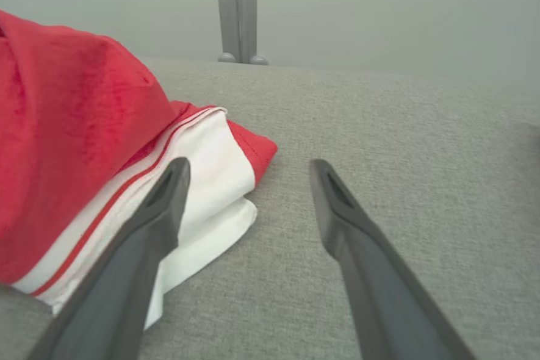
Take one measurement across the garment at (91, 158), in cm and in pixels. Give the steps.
Physical span ≈ 13.5 cm
Endpoints: (15, 289), (145, 66)
Span in pixels = √((145 − 15)² + (289 − 66)²) = 258 px
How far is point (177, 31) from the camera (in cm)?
64.2
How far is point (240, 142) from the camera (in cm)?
20.7
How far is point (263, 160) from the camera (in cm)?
19.8
